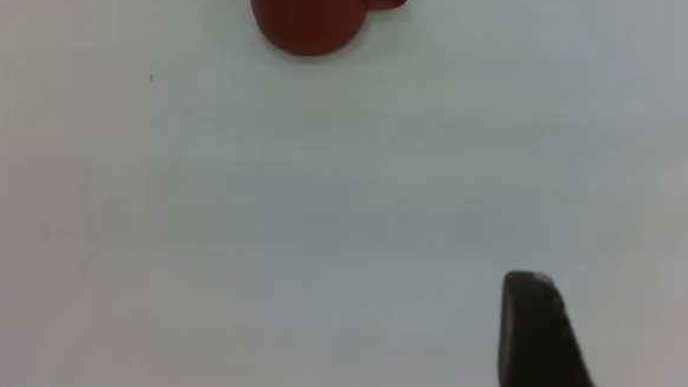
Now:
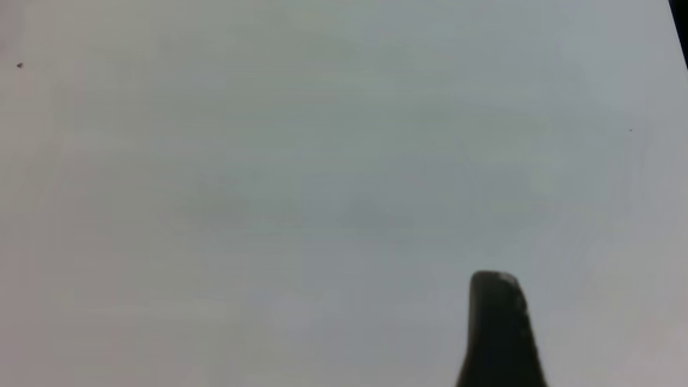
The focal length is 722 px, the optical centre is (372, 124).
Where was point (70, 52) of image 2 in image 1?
[197, 60]
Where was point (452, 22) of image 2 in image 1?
[567, 28]
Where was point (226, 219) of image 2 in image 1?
[341, 222]
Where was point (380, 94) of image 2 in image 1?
[492, 101]
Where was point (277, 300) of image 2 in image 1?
[391, 303]
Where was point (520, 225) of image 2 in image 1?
[640, 238]
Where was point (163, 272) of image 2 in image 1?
[282, 270]
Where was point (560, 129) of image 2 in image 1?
[682, 139]
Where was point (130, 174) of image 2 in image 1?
[251, 176]
